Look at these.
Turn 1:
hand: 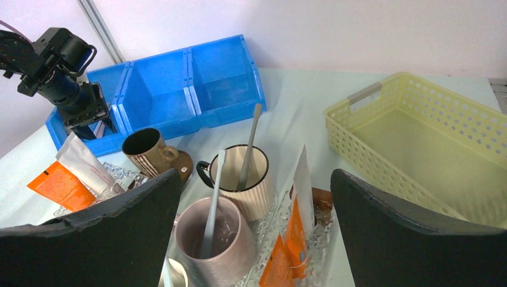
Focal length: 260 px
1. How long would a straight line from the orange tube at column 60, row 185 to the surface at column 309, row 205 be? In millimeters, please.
317 millimetres
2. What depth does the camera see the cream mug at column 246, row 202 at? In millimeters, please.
367 millimetres
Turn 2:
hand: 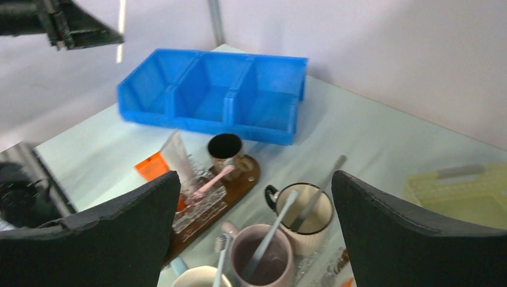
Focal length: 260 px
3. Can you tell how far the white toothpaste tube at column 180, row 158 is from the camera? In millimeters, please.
415 millimetres
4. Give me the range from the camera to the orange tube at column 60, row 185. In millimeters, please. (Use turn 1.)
330 millimetres
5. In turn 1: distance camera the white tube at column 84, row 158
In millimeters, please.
352 millimetres
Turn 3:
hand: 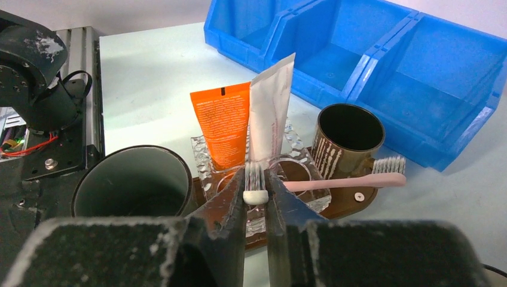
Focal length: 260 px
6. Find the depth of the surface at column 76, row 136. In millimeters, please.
363 millimetres
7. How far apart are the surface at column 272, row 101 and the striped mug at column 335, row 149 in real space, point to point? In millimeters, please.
84 millimetres
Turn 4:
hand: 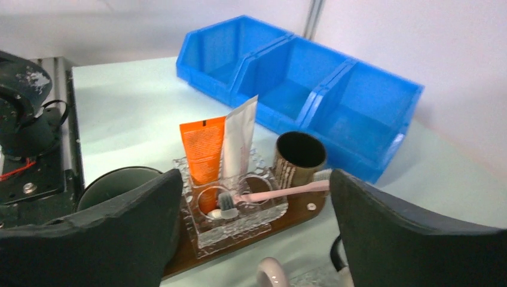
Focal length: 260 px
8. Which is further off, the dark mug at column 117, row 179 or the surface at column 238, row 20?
The surface at column 238, row 20
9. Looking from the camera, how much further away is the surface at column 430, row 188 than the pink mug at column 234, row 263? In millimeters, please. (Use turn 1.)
90 millimetres
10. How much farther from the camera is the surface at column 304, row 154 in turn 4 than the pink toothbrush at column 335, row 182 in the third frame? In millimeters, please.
173 millimetres
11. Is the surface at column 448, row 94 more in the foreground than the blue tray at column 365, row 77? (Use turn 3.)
Nope
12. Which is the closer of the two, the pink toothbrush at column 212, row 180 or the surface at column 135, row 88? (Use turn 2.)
The pink toothbrush at column 212, row 180
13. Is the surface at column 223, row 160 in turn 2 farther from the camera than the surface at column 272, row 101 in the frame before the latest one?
Yep
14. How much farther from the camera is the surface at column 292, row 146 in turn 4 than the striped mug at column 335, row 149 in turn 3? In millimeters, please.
112 millimetres
